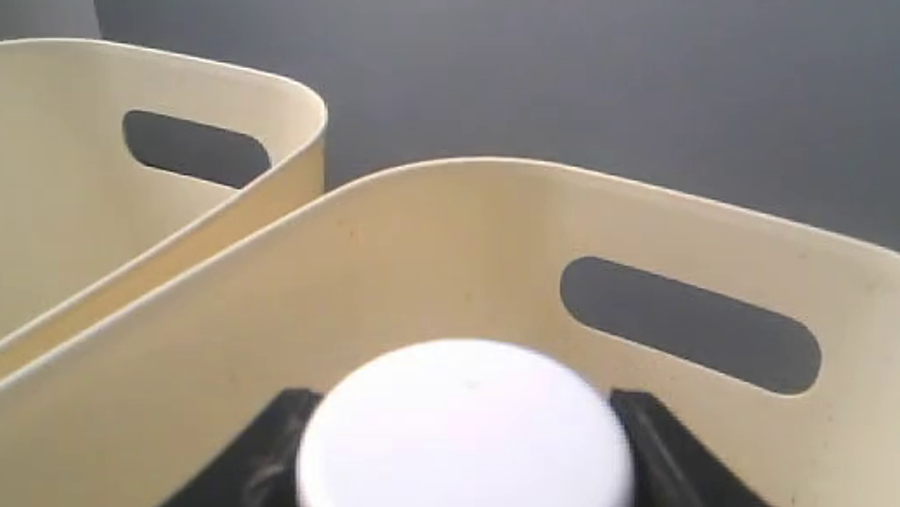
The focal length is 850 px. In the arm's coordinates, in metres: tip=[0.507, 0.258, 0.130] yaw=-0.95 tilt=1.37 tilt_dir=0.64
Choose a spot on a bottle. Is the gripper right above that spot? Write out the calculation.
Bottle: pixel (465, 499)
Where the gripper would land: (469, 449)
Offset right in the image ≈ 0.000 m
Offset up in the image ≈ -0.024 m
Image right, in the arm's axes = (cos(yaw), sin(yaw)) = (cos(-0.95), sin(-0.95)) = (0.582, -0.813)
Image up, in the arm's axes = (-sin(yaw), cos(yaw)) = (0.813, 0.582)
Move = offset right · image right + offset up · image up = 0.000 · (0.582, -0.813) + (-0.024) · (0.813, 0.582) = (-0.020, -0.014) m
Goal = tip + move = (0.507, 0.258) + (-0.020, -0.014) = (0.487, 0.244) m
Distance to move = √((-0.020)² + (-0.014)²) = 0.024 m
Lined up (within 0.02 m)? 0.024 ≥ 0.02, so no
